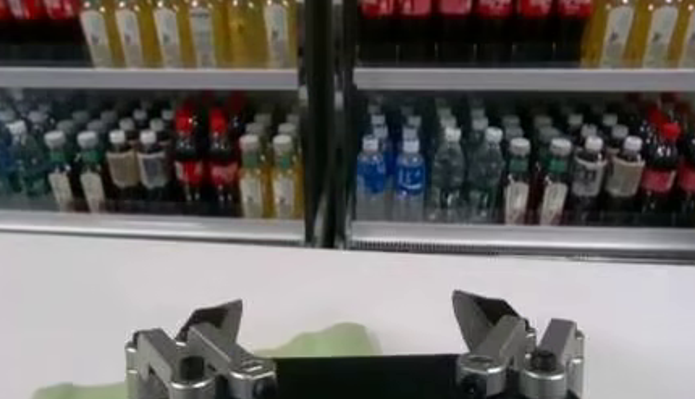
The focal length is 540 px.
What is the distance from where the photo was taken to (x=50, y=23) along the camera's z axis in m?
1.04

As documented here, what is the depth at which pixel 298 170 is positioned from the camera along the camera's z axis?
114.3cm

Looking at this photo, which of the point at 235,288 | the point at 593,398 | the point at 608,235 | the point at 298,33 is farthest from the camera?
the point at 608,235

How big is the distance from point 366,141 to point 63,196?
2.256 ft

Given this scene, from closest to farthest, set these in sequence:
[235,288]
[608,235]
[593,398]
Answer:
[593,398] < [235,288] < [608,235]

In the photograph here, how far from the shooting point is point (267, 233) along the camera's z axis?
1.14m

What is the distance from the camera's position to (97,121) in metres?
1.21

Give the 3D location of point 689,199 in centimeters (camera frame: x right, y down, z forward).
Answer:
(68.6, 0.0, 108.3)

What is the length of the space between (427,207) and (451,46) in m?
0.34

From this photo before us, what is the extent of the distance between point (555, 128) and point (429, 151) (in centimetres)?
27.5

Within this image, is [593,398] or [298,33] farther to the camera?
[298,33]

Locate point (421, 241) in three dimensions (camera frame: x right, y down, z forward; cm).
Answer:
(15.1, 8.6, 111.2)

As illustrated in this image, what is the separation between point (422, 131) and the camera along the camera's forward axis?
118.5 cm

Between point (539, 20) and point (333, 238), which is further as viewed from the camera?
point (333, 238)

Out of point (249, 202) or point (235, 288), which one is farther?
point (249, 202)

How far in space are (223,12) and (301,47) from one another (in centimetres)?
20.6

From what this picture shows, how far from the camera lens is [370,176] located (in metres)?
1.10

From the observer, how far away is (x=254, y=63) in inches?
41.40

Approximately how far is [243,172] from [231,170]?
24 mm

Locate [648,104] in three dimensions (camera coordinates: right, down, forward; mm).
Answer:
(648, -205, 1157)

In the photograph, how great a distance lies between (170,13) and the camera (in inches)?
39.93

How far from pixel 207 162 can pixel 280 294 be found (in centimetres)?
86.3

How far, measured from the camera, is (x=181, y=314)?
31.1 centimetres
